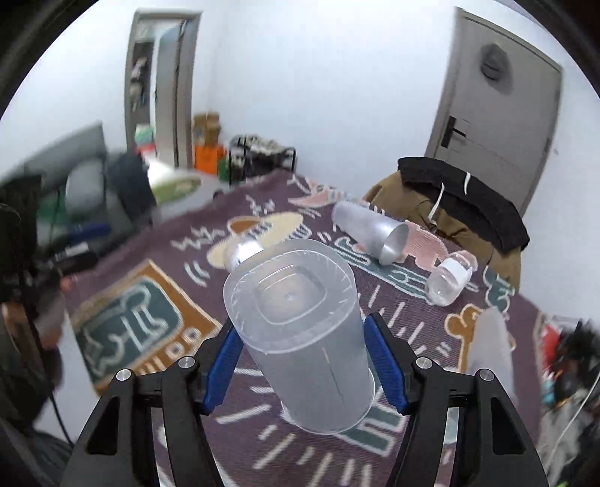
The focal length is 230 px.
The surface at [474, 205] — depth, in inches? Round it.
~21 in
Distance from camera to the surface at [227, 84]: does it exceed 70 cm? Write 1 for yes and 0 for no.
1
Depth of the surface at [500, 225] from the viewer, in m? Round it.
~0.46 m
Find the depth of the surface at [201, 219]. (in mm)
~403 mm
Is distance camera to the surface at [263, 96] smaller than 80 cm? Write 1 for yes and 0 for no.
0
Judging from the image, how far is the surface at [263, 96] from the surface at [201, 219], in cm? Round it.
~196 cm
